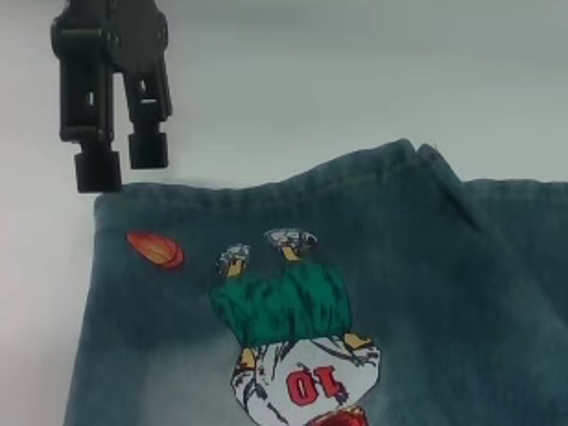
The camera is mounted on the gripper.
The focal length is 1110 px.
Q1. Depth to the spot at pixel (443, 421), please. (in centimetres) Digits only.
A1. 42.4

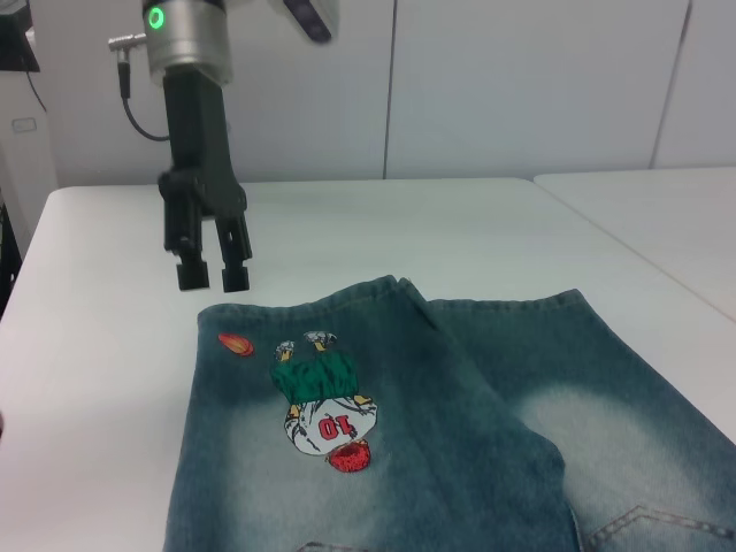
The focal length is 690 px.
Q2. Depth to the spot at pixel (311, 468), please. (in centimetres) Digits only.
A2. 40.3

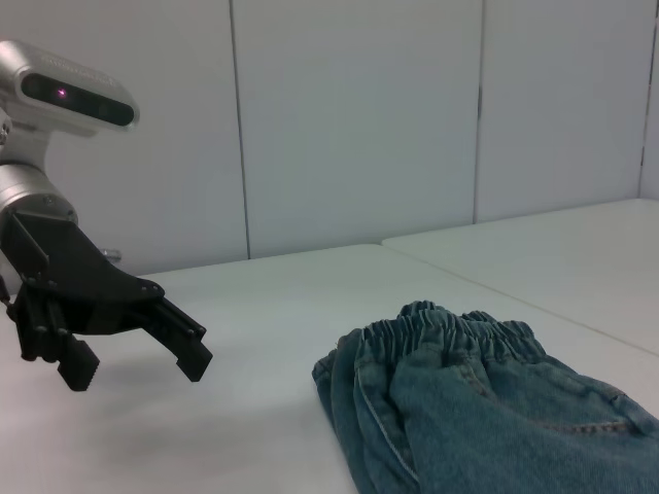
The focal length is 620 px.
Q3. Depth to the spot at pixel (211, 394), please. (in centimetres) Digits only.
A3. 48.3

